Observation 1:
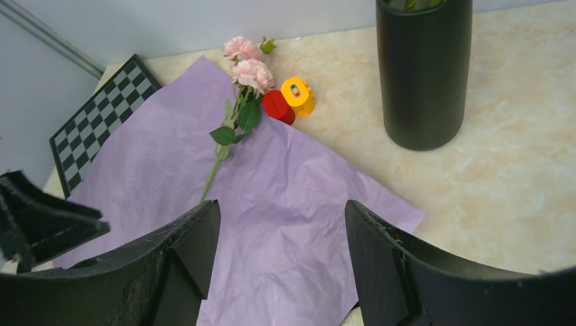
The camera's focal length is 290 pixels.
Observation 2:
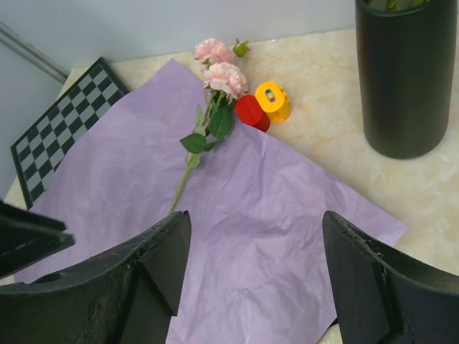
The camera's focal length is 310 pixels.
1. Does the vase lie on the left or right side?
Right
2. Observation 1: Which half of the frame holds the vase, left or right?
Right
